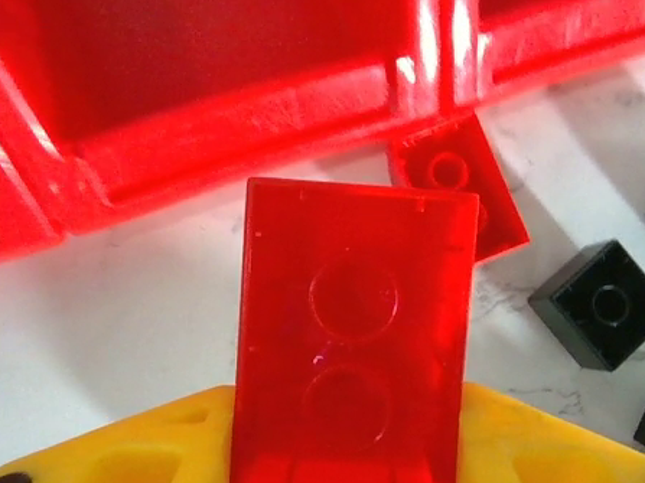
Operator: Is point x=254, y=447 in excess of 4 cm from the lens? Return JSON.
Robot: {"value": true}
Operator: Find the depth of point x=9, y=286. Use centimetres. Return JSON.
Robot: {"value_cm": 19.3}
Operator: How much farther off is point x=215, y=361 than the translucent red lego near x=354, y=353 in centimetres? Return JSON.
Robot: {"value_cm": 11.5}
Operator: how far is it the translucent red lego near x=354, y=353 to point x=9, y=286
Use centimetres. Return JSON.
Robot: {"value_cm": 15.9}
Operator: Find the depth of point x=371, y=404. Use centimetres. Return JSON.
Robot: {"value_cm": 7.8}
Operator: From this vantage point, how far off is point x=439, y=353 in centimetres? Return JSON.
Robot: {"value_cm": 7.8}
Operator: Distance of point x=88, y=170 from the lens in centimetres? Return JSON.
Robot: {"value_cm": 15.5}
